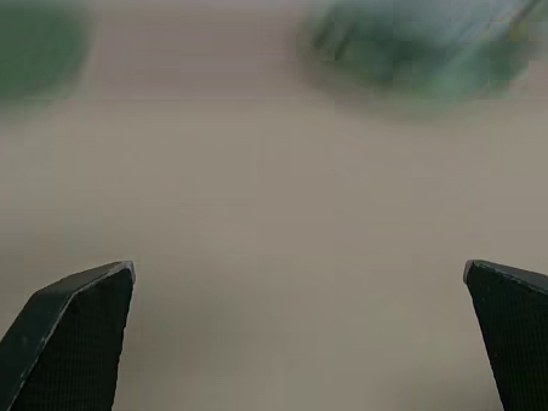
Estimate the distance from the camera to the point at column 27, row 380. Answer in m.
Answer: 0.057 meters
how far away is the point at column 104, row 381 from the camera in this shot
Answer in m.
Answer: 0.081 meters
Tell me how far into the scene the point at column 535, row 326 sits, measured from the camera. Answer in m.
Answer: 0.078 meters
Give me the range from the camera to the point at column 537, row 287. Answer in m.
Answer: 0.079 meters
